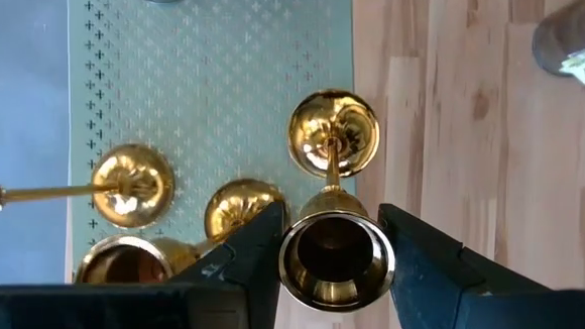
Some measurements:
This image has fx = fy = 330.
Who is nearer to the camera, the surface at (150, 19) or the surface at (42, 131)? surface at (150, 19)
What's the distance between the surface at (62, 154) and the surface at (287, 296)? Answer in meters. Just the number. 1.29
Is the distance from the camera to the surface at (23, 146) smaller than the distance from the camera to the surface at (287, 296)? no
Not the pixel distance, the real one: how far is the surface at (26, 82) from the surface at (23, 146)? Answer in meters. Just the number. 0.26
